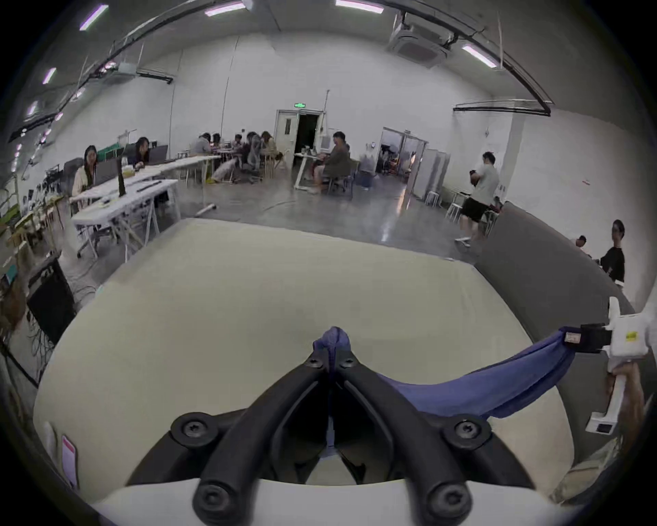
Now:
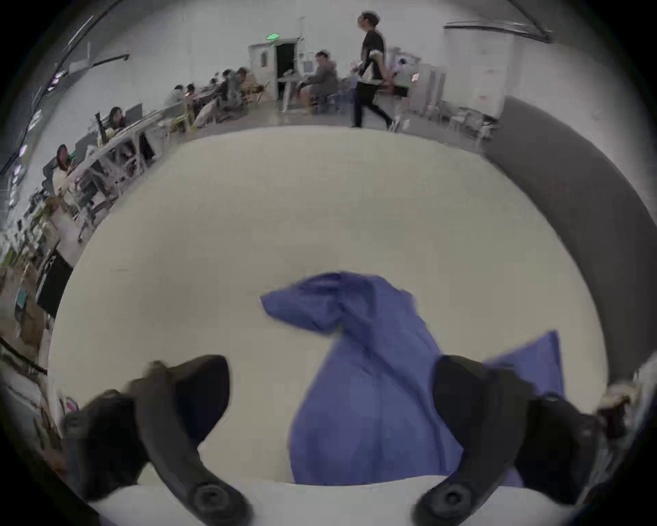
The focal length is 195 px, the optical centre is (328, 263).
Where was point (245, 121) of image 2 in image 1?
[260, 189]
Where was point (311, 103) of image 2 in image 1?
[322, 182]
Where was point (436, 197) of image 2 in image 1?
[416, 340]
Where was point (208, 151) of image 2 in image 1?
[217, 245]
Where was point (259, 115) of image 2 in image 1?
[272, 185]
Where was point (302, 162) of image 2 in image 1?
[301, 292]
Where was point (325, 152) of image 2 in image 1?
[324, 279]
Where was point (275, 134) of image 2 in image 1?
[282, 241]
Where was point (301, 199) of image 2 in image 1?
[295, 344]
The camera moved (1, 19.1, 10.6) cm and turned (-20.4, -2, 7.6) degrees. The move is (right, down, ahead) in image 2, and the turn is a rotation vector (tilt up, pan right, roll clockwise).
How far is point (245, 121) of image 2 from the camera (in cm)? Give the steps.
In image 1: (260, 189)
Lens distortion: too large to triangulate
Depth ≈ 281.3 cm
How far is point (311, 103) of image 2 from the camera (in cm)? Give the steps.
In image 1: (322, 182)
Lens distortion: too large to triangulate
Depth ≈ 283.9 cm
